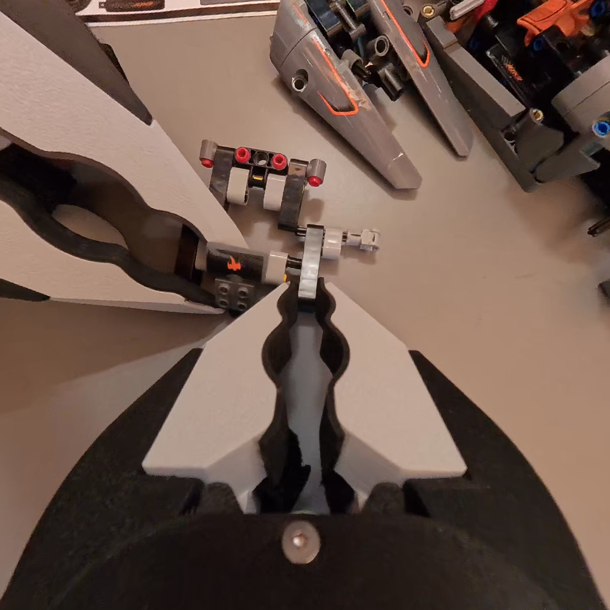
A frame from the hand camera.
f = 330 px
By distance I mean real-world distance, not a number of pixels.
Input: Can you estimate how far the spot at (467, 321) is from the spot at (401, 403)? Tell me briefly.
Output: Close to 3.6 inches.
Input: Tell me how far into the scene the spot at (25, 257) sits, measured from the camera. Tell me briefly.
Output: The camera is 4.2 inches from the spot at (25, 257).
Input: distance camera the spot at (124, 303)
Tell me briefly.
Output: 5.0 inches, roughly.
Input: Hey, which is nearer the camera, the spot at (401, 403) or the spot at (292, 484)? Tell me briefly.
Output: The spot at (401, 403) is closer.
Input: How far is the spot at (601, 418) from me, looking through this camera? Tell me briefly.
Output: Maybe 5.6 inches.
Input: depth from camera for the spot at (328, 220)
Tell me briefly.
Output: 6.4 inches, roughly.
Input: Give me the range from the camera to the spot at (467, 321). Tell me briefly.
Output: Roughly 6.0 inches from the viewpoint.
